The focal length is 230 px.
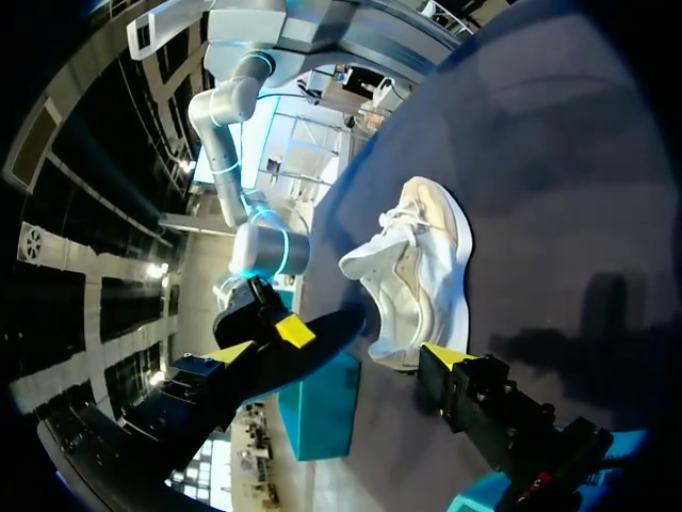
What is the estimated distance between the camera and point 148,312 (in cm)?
532.0

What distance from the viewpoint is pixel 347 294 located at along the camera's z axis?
2.052 feet

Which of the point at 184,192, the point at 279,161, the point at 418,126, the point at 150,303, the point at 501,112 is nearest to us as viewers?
the point at 501,112

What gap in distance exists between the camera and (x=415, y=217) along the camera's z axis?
0.281 metres

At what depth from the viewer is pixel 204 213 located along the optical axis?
654.0 centimetres

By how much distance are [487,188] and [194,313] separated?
26.887 ft

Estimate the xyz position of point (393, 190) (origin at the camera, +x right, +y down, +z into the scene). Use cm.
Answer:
(12.3, -15.9, 47.7)

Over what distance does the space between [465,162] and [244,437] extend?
30.691 ft

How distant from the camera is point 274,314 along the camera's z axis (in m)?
0.262

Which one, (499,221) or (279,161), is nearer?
(499,221)

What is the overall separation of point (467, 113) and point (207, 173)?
2.165 meters

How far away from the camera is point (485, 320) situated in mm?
227

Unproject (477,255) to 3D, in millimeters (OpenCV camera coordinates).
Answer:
(182, -8, 255)

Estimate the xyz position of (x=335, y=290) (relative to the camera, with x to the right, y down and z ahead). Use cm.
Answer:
(-1.2, 9.4, 72.1)

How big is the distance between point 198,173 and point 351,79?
74.55 inches

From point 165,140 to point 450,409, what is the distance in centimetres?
750.2

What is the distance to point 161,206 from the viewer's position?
17.049 feet

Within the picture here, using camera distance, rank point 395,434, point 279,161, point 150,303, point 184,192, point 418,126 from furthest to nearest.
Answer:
point 184,192 → point 150,303 → point 279,161 → point 418,126 → point 395,434

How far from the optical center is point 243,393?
85 mm

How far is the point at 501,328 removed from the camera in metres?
0.203

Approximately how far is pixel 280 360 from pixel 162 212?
7.666 metres

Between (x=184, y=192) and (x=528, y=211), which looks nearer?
(x=528, y=211)

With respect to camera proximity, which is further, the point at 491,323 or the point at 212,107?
the point at 212,107
